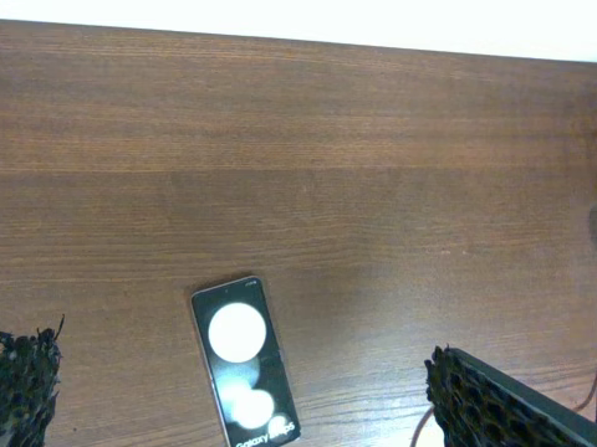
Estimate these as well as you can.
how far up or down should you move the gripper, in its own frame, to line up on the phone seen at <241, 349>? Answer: down by 20.7 cm
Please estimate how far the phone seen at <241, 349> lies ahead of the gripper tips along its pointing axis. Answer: 22.5 cm
